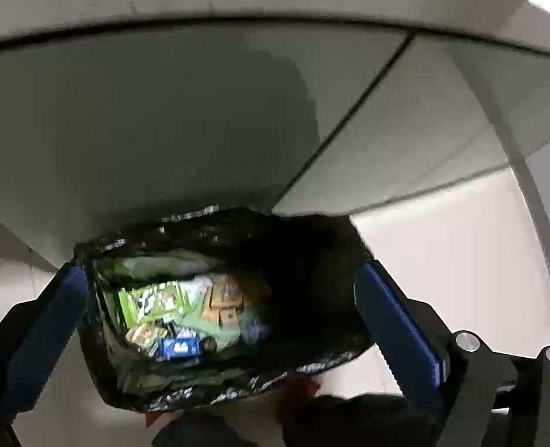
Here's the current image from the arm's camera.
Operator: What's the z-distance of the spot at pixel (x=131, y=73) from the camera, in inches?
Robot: It's 7.1 inches away.
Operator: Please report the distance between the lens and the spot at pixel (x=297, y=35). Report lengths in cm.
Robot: It's about 20.0 centimeters away.
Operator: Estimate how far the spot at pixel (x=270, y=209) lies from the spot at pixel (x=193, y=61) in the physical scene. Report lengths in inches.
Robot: I get 17.1 inches.
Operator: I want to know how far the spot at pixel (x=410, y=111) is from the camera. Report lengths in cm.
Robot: 39.6 centimeters.
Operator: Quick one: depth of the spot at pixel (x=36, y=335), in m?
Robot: It's roughly 0.073 meters from the lens.
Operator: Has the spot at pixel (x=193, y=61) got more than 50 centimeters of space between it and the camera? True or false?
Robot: False.
